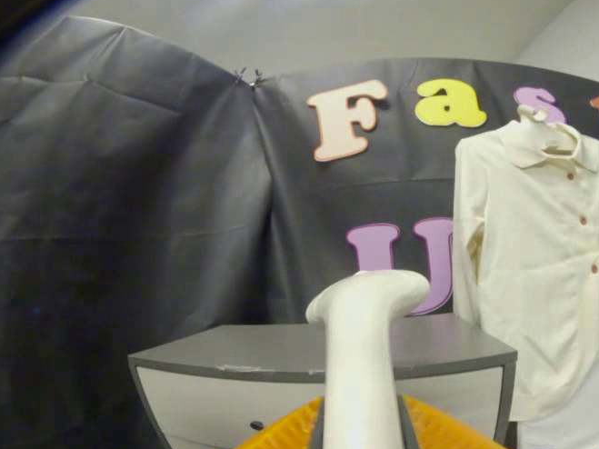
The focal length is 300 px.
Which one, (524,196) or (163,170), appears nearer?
(524,196)

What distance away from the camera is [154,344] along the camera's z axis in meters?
0.538

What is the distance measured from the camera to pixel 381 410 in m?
0.092

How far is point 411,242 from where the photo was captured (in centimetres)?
78.6

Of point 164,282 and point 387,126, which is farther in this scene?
point 387,126

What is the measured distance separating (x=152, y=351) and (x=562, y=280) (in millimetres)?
672

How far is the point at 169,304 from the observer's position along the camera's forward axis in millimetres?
596

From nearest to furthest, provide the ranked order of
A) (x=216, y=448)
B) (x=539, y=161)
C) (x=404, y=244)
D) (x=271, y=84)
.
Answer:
(x=216, y=448), (x=539, y=161), (x=404, y=244), (x=271, y=84)

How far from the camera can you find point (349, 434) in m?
0.081

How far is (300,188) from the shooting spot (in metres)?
0.913

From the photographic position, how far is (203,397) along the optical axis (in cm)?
30.5

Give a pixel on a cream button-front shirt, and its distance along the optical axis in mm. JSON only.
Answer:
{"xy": [560, 263], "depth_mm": 346}

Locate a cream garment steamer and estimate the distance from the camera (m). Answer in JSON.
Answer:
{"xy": [364, 390], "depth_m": 0.102}

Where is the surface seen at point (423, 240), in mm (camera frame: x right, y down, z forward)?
(340, 44, 774)

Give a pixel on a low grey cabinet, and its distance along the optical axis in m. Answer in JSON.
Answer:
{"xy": [215, 390], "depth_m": 0.302}

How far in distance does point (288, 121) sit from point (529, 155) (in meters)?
0.764

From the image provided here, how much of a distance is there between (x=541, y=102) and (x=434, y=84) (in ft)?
1.368

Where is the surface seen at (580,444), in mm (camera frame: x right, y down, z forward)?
(490, 445, 192)

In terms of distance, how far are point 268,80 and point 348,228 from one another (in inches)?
30.26

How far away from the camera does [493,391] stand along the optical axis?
219mm
